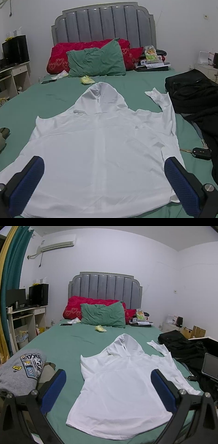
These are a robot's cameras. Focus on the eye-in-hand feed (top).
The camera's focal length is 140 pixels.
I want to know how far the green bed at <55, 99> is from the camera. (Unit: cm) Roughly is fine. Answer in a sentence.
I'd estimate 91 centimetres.
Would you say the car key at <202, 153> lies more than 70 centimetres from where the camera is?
No.
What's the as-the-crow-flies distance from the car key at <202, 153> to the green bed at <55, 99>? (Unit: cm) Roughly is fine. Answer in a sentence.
I'd say 88 centimetres.
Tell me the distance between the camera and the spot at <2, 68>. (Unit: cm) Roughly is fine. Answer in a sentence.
That's 174 centimetres.
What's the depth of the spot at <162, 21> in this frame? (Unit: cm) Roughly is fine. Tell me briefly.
Somewhere near 175 centimetres.
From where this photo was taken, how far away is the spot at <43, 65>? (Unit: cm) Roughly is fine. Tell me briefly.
213 centimetres, roughly.
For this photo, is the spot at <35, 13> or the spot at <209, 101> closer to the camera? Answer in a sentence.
It's the spot at <209, 101>.
